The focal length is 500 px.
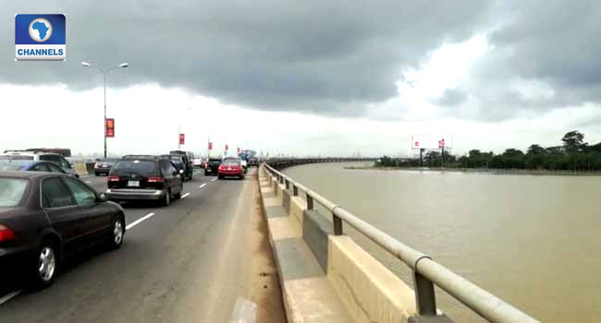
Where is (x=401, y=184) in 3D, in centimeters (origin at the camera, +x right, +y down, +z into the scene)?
(1215, 272, 6053)

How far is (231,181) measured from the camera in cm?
3828

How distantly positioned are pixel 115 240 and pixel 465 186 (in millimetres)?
51814

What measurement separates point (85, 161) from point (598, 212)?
41.0m

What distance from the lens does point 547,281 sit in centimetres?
1134

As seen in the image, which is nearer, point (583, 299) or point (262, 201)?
point (583, 299)

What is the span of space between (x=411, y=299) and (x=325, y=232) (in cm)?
319

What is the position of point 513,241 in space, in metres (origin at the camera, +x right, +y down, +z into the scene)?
(7.52, 2.82, 17.80)

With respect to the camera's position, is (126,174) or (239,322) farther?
(126,174)

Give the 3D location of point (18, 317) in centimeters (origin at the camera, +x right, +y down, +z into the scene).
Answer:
(-306, 170, 546)

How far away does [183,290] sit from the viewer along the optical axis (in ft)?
22.1

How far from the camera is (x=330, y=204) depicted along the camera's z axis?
6910 mm

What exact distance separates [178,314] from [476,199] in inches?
1343

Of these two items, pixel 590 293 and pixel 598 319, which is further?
pixel 590 293

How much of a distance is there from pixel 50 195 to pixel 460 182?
66.7 meters

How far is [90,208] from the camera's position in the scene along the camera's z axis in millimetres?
8336

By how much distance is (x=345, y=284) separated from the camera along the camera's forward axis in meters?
5.25

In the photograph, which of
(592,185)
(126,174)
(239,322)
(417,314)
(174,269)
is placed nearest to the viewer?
(417,314)

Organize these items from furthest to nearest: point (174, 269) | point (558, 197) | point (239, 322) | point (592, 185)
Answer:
1. point (592, 185)
2. point (558, 197)
3. point (174, 269)
4. point (239, 322)

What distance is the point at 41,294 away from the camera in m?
6.34

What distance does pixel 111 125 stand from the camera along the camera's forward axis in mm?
50844

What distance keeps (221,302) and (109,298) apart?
1.39m

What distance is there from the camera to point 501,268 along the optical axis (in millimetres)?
12758
